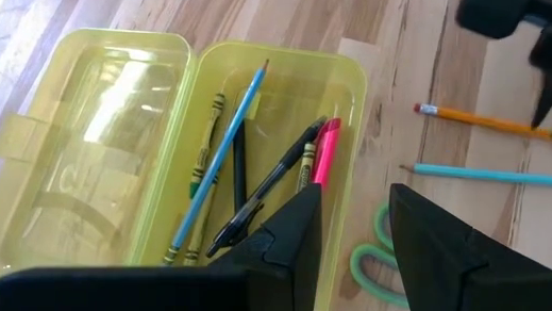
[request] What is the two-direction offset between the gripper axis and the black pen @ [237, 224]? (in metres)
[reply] left: 0.081 metres and down: 0.094 metres
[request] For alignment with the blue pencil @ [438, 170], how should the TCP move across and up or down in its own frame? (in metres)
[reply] right: 0.080 metres and down: 0.064 metres
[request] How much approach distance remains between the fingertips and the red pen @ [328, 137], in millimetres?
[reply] ~169 millimetres
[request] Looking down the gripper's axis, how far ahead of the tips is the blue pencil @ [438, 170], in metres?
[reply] ~0.164 metres
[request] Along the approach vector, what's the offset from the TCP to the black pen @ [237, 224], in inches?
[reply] ~5.1 inches
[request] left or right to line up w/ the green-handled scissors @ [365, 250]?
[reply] right
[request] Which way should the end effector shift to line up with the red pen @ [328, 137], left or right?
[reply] left
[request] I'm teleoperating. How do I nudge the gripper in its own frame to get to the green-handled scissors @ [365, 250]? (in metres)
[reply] right: 0.018 metres, down: 0.115 metres and forward: 0.126 metres
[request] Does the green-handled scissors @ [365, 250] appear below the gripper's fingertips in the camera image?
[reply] yes
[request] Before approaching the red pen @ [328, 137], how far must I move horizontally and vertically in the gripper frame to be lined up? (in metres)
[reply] left: 0.011 metres and down: 0.037 metres
